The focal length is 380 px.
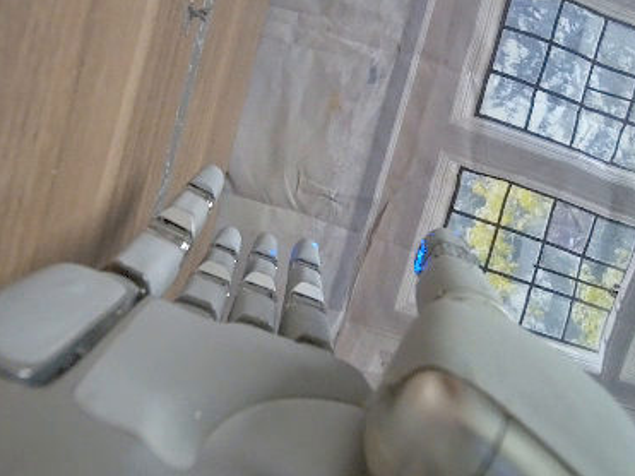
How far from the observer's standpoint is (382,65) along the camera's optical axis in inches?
19.81

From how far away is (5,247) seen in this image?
0.320ft

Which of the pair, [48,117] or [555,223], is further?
[555,223]

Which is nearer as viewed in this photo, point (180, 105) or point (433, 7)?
point (180, 105)

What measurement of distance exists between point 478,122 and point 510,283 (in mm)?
199

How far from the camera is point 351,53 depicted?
500 millimetres

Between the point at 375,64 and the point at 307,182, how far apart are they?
16.6 cm

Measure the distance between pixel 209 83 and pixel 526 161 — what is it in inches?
16.90

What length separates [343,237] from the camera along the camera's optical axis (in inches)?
19.72

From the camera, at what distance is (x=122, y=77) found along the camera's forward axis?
142mm

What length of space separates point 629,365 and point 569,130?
31.3 centimetres

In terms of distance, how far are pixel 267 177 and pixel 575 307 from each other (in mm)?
444

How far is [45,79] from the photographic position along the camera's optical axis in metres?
0.097

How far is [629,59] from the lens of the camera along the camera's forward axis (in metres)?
0.550

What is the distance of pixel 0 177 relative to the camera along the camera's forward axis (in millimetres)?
89

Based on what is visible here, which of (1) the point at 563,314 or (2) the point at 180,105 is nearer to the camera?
(2) the point at 180,105

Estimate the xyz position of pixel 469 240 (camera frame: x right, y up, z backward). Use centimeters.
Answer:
(19.4, -0.3, -52.0)

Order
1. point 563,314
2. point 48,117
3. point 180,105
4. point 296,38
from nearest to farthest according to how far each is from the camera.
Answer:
point 48,117 < point 180,105 < point 296,38 < point 563,314

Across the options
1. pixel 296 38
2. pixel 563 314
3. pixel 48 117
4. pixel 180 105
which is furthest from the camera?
pixel 563 314

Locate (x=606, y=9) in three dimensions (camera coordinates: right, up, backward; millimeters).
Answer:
(373, 276, -541)

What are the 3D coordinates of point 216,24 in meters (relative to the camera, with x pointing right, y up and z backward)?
(-0.072, 0.139, -0.262)

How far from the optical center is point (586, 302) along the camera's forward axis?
0.557 metres

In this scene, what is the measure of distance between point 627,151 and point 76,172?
2.169 feet
